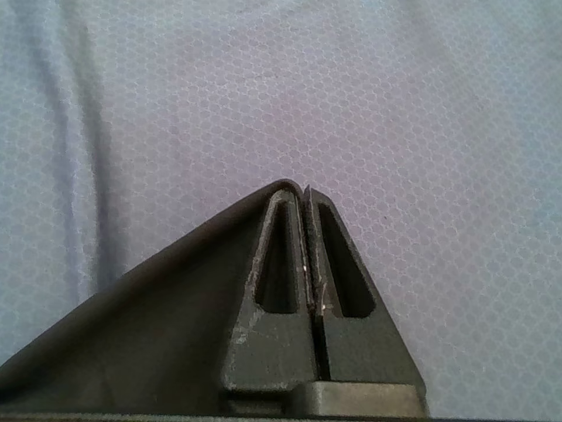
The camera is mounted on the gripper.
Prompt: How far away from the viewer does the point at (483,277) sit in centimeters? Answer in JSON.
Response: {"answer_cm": 19.2}

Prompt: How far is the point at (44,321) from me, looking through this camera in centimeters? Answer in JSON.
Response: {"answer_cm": 16.4}

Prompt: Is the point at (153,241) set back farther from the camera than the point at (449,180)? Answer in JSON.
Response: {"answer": false}

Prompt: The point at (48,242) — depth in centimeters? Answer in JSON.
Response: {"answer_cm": 17.8}

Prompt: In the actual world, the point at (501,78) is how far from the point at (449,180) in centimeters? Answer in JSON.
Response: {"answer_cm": 8.9}

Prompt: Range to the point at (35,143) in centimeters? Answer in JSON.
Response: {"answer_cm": 19.6}

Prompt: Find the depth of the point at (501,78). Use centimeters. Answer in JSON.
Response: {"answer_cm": 24.3}

